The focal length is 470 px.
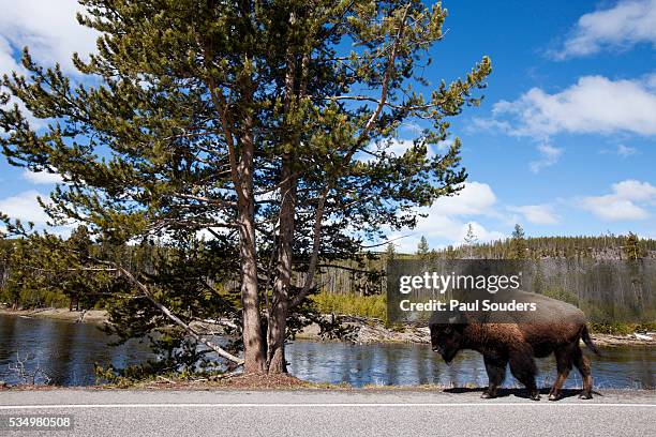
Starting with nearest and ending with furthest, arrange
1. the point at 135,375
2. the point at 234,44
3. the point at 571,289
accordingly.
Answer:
the point at 234,44 → the point at 135,375 → the point at 571,289

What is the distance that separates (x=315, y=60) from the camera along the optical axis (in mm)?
11797

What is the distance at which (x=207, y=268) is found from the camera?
12.1 metres

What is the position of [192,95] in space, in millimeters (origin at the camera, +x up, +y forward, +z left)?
(2588, 9969, 2859)

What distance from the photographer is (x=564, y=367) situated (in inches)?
287

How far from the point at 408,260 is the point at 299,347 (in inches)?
1341

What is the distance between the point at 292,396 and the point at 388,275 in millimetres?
4910

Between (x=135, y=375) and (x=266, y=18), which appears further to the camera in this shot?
(x=135, y=375)

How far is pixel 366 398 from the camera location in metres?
7.01

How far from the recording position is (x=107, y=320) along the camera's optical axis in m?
12.2

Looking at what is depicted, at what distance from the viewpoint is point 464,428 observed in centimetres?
532

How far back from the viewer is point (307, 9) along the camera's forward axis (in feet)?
34.0

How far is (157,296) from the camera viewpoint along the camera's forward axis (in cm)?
1205

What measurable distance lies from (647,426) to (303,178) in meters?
8.30

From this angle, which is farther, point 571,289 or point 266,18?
point 571,289

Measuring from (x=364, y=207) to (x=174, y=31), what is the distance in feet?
19.2

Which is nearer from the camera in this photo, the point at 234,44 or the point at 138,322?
the point at 234,44

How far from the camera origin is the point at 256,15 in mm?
9445

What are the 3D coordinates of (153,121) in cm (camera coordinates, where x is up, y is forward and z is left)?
(189, 923, 340)

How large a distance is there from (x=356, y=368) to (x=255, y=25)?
2370cm

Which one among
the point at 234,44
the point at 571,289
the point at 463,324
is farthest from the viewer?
the point at 571,289

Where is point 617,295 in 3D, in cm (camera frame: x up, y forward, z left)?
(-1171, 7225, -4431)

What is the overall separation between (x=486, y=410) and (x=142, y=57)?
842cm
